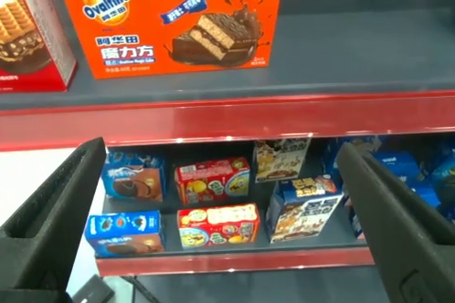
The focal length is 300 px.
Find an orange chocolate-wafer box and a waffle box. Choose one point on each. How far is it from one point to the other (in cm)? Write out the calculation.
Orange chocolate-wafer box: at (172, 36), depth ≈ 26.5 cm
Waffle box: at (1, 46), depth ≈ 24.5 cm
Offset across the image ≈ 14.1 cm
Depth offset = 26.5 − 24.5 = 2.0 cm
Straight-line distance = √(offset across the image² + depth offset²) = √(14.1² + 2.0²) = 14.2 cm
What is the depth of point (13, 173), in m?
1.36
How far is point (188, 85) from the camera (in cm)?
28.1
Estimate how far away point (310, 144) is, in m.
0.68
